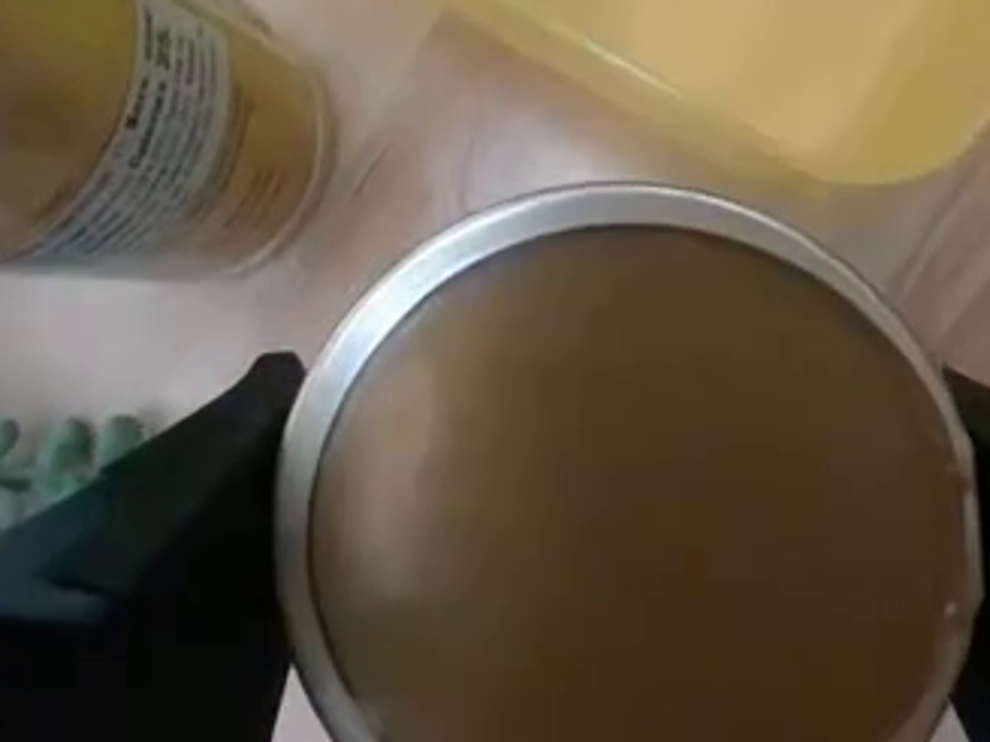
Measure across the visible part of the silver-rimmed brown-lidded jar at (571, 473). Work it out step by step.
Physical size ≈ 5.6 cm
Opposite edges: (279, 473), (973, 473)
Size in pixels = 973 - 279 = 694 px
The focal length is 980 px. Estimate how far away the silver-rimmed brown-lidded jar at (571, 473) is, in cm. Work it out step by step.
Distance = focal length × physical size / size in pixels = 980 × 5.6 / 694 = 7.9 cm
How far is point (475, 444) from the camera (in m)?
0.08
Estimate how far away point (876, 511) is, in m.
0.08
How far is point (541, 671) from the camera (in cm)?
7.6
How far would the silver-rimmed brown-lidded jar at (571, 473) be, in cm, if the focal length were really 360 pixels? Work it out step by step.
Distance = focal length × physical size / size in pixels = 360 × 5.6 / 694 = 2.9 cm
